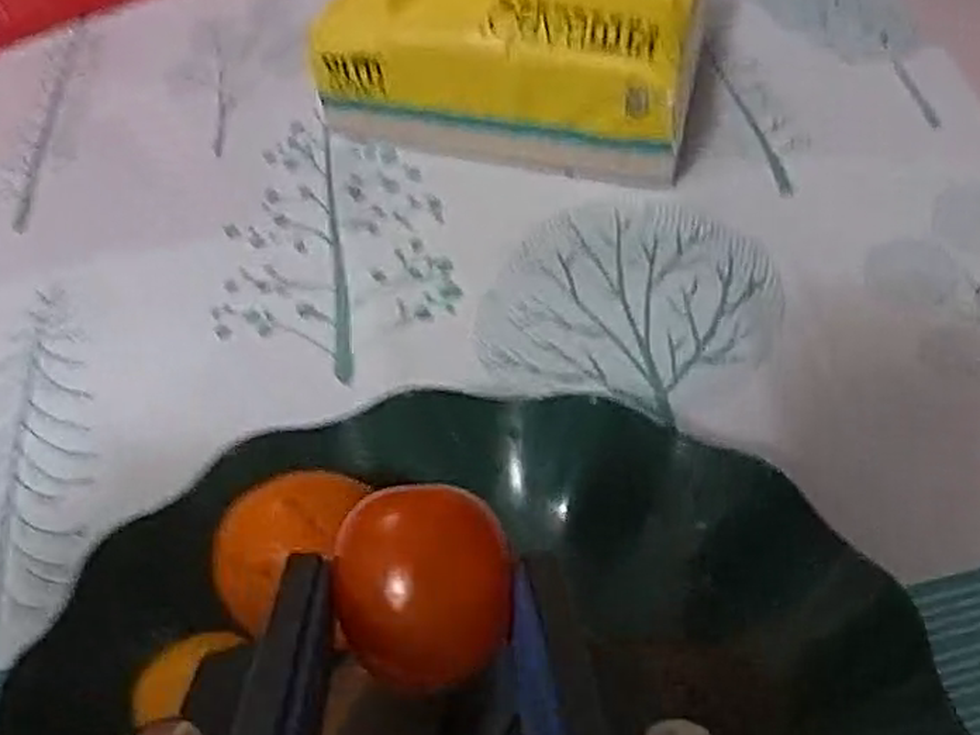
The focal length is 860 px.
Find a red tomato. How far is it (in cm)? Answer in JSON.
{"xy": [418, 569], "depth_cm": 11.2}
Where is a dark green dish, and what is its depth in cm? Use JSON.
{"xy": [677, 538], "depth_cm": 20.2}
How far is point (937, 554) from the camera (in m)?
0.203
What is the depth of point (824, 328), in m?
0.250
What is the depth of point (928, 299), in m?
0.249
